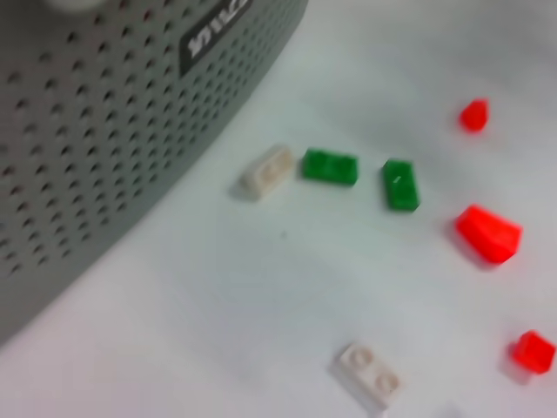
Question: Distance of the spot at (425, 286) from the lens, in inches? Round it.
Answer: Maybe 11 in.

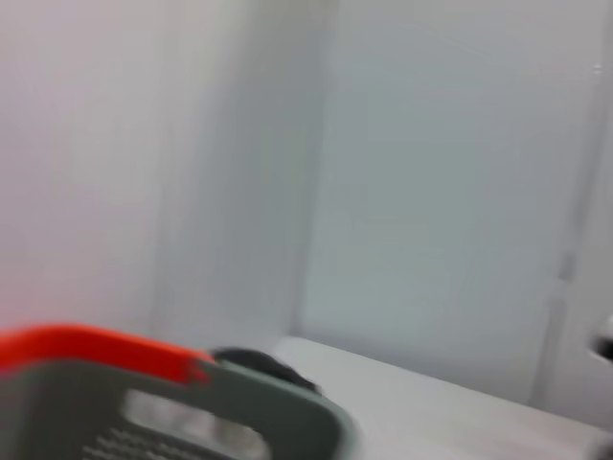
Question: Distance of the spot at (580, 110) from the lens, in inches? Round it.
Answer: Maybe 31 in.

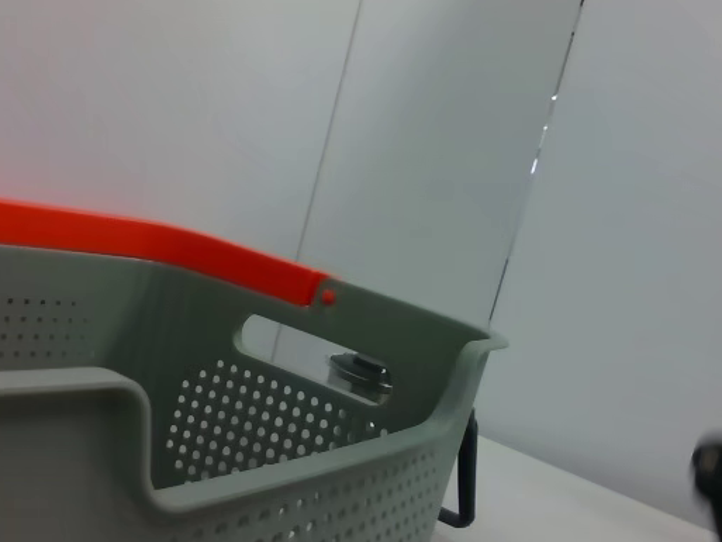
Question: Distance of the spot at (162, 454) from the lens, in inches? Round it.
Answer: Maybe 21 in.

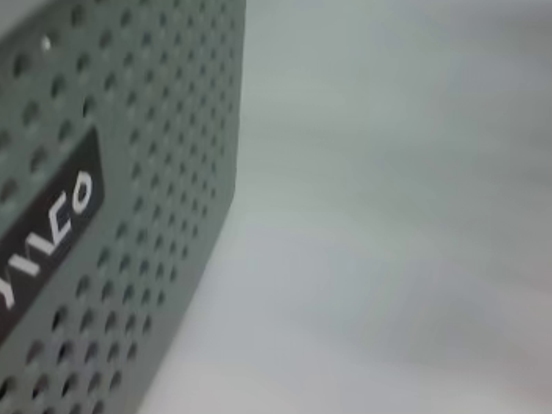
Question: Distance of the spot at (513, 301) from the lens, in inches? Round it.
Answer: Maybe 13 in.

